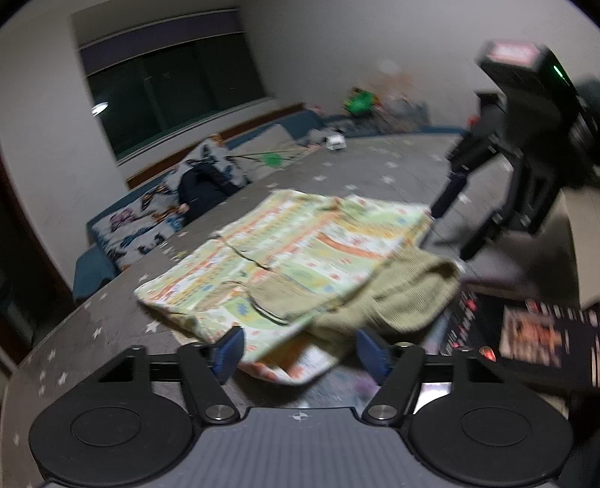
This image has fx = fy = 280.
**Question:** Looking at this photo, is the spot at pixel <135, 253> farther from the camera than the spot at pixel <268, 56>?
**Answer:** No

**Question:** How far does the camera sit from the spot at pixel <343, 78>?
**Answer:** The camera is 203 centimeters from the spot at pixel <343, 78>.

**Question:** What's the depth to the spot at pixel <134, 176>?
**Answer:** Maybe 165 centimeters.

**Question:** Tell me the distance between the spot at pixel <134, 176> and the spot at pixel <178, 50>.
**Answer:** Somewhere around 152 centimeters.

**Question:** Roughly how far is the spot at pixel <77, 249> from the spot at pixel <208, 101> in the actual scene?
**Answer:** Looks like 189 centimeters.

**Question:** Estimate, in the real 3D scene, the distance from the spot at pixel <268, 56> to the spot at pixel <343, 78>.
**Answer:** roughly 99 centimeters

